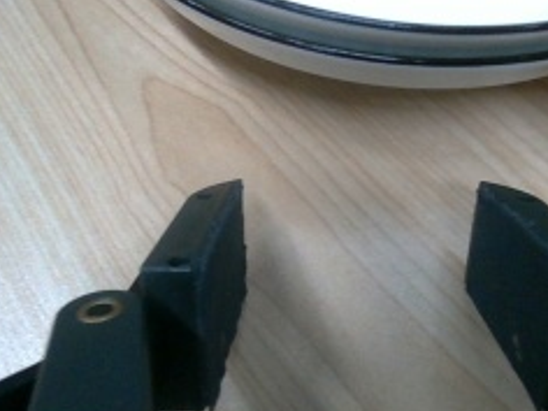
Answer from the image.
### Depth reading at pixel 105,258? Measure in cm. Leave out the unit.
11.3

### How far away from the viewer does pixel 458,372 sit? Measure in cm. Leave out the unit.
9.7

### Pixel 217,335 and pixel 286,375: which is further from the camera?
pixel 286,375

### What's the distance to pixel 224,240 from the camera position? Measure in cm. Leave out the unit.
8.0

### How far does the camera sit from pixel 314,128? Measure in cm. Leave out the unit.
12.7

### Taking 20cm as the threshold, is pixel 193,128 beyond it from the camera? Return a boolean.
false

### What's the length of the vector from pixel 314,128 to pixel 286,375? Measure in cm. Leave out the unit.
6.0

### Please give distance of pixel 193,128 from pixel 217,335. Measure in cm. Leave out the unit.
6.7

